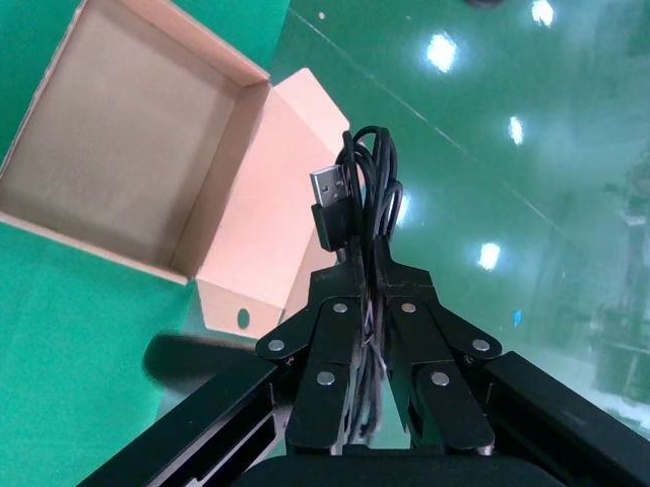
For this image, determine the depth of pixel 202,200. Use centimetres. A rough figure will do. ~47 cm.
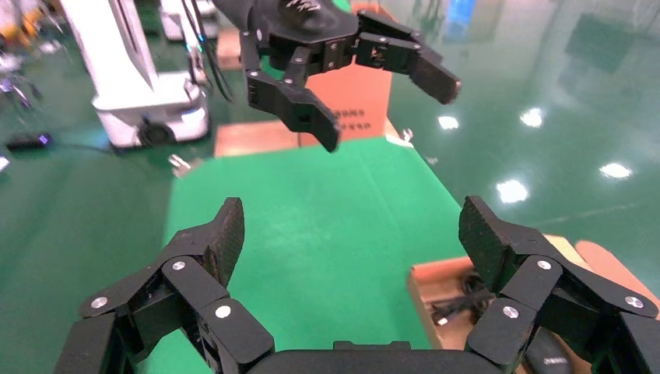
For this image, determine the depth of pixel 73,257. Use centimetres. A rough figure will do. ~149 cm.
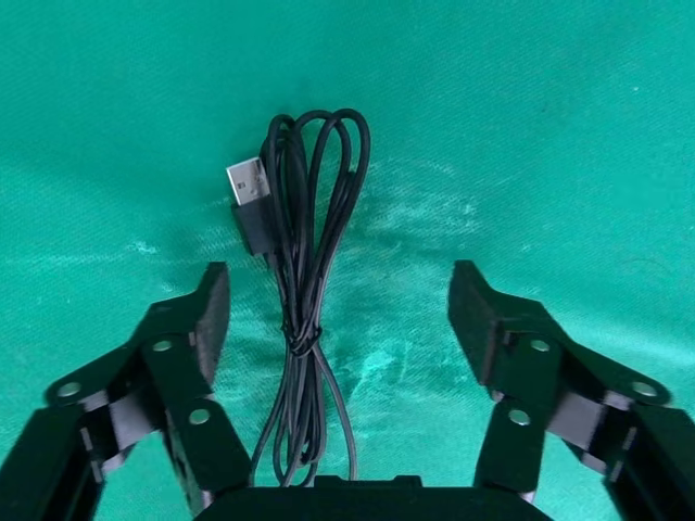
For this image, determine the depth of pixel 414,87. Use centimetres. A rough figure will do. ~15 cm.
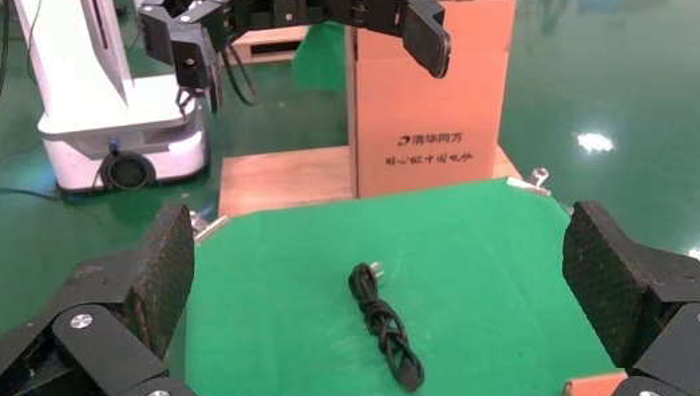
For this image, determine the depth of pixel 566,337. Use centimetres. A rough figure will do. ~74 cm.
